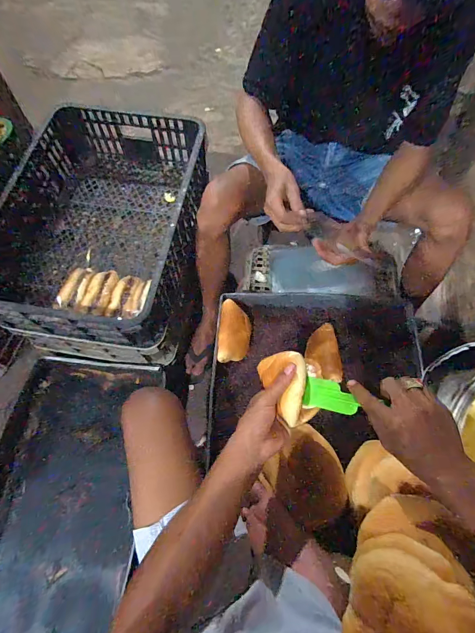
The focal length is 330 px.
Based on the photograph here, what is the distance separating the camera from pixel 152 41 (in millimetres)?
2045

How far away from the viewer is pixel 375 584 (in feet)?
1.149

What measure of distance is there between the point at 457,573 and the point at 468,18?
0.877 metres

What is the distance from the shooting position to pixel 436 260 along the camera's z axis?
762 mm

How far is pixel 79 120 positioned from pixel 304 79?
0.621 meters

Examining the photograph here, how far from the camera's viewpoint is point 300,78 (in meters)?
0.842

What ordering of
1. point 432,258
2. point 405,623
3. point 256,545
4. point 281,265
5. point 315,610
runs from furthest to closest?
point 281,265, point 432,258, point 256,545, point 315,610, point 405,623

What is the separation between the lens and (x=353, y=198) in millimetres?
876

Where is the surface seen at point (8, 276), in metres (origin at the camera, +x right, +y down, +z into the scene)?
(-0.564, -0.091, 0.833)

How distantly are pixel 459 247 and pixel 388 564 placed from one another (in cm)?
65.3

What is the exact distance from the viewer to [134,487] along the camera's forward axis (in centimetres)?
44.6

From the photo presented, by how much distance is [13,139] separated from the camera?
0.911 metres

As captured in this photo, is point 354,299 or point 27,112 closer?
point 354,299

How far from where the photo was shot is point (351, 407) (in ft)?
1.426

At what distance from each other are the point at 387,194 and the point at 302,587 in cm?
82.3

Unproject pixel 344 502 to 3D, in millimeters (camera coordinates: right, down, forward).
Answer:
(182, 319, 532)

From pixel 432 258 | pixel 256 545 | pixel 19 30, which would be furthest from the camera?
pixel 19 30

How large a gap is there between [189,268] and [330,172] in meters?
0.451

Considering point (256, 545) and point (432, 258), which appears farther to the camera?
point (432, 258)

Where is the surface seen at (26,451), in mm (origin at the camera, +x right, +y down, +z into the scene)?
(-556, 365, 856)

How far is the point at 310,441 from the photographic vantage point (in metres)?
0.580

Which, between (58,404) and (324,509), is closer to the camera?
(324,509)

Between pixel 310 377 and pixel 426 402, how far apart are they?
15.6cm
